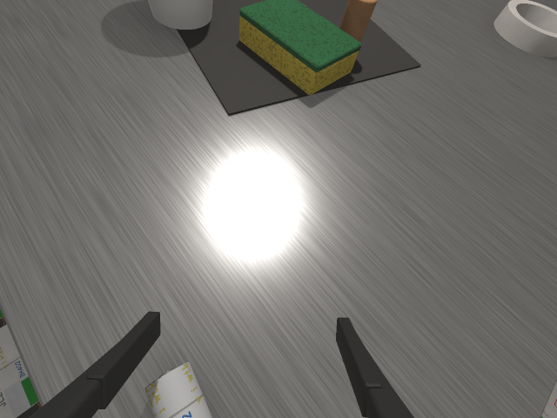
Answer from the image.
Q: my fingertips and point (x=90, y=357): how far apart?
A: 91 mm
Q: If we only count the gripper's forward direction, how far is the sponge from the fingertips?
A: 157 mm
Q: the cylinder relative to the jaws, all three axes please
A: right 85 mm / up 204 mm / forward 172 mm
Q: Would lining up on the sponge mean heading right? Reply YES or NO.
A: YES
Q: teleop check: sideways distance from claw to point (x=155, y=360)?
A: left 51 mm
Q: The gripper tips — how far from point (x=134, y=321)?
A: 78 mm
